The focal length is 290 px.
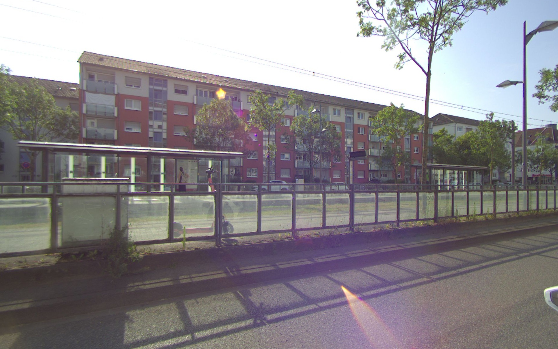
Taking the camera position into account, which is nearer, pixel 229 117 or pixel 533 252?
pixel 533 252

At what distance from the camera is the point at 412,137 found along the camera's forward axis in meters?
60.5

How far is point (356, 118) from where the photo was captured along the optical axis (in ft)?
174

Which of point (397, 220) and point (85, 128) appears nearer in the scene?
point (397, 220)

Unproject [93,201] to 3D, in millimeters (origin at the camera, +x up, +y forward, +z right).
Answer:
(-338, 3968, -2597)

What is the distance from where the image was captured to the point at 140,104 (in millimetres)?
35712

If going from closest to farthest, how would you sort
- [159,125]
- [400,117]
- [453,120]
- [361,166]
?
[400,117] < [159,125] < [361,166] < [453,120]

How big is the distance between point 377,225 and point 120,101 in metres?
37.0

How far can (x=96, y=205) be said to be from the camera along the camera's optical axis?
3989 mm

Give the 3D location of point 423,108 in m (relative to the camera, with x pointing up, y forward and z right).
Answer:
(1.88, 8.19, 4.08)

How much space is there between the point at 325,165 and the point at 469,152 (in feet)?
105

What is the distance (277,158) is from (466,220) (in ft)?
124

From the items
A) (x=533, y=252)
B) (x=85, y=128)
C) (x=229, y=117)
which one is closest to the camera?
(x=533, y=252)

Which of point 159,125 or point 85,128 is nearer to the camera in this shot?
point 85,128

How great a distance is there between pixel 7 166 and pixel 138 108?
639 inches

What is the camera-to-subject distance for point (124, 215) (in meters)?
4.23

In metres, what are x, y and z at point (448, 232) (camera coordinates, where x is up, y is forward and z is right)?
(-1.29, 6.91, 4.05)

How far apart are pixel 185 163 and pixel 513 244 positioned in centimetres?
1463

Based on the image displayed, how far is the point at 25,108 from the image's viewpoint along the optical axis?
2008 cm

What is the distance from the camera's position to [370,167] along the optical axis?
55035 mm

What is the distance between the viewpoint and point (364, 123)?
5389 centimetres

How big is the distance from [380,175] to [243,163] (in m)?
29.7

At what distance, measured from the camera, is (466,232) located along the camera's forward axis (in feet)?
22.9
